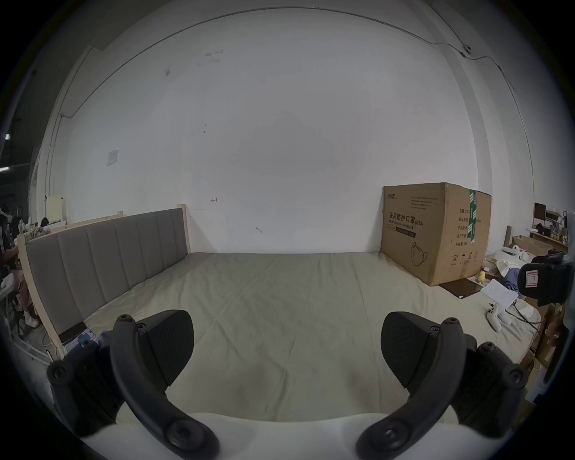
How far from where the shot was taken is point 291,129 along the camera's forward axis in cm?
104.7

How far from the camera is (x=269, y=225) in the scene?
118.2 cm

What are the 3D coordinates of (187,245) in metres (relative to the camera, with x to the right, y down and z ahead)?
(-0.778, 0.111, 1.179)

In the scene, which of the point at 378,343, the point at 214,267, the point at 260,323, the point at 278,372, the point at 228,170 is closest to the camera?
the point at 278,372

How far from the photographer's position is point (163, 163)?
3.588 ft

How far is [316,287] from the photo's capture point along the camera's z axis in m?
0.70

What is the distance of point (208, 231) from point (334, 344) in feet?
3.71

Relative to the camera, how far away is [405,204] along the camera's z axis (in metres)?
0.86

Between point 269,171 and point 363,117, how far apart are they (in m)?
0.82

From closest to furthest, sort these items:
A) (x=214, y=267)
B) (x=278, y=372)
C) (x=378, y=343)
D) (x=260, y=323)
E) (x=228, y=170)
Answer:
(x=278, y=372)
(x=378, y=343)
(x=260, y=323)
(x=214, y=267)
(x=228, y=170)

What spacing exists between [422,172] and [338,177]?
0.77 meters

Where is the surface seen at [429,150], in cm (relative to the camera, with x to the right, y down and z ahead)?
(120.4, -68.8, 101.2)

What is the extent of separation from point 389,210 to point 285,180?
0.76 metres

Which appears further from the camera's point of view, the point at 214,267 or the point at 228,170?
the point at 228,170

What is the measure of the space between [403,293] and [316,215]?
749 millimetres

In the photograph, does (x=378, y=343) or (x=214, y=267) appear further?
(x=214, y=267)

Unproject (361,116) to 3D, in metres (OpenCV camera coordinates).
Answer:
(0.542, -0.848, 1.001)

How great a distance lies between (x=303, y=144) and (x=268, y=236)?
0.69 meters

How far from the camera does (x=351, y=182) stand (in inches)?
43.90

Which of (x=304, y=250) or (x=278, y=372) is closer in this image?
(x=278, y=372)

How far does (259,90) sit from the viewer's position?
98.0 centimetres

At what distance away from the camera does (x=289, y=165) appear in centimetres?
110.2

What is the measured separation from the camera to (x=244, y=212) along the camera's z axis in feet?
3.83
